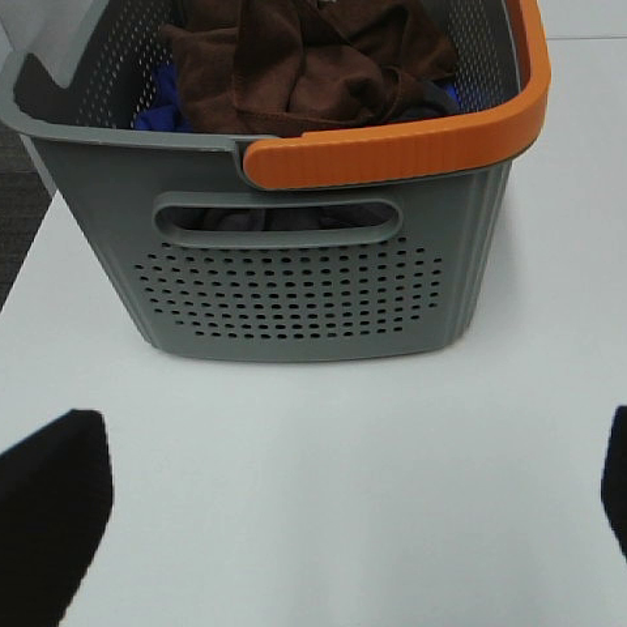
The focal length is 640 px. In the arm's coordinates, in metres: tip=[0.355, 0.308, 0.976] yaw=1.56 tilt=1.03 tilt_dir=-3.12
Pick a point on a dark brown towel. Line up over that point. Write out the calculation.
Dark brown towel: at (315, 59)
Going straight down, the gripper lands: below the picture
Error right in the picture ≈ -0.032 m
Error up in the picture ≈ 0.356 m
Picture right, in the arm's axes = (cos(yaw), sin(yaw)) = (cos(1.56), sin(1.56)) = (0.011, 1.000)
Picture up, in the arm's axes = (-sin(yaw), cos(yaw)) = (-1.000, 0.011)
Move = error right × picture right + error up × picture up = -0.032 × (0.011, 1.000) + 0.356 × (-1.000, 0.011) = (-0.356, -0.028) m
New position = tip + move = (0.355, 0.308) + (-0.356, -0.028) = (-0.001, 0.280) m
Length of the move = √((-0.356)² + (-0.028)²) = 0.357 m
Lined up already (within 0.02 m)? 0.357 ≥ 0.02, so no
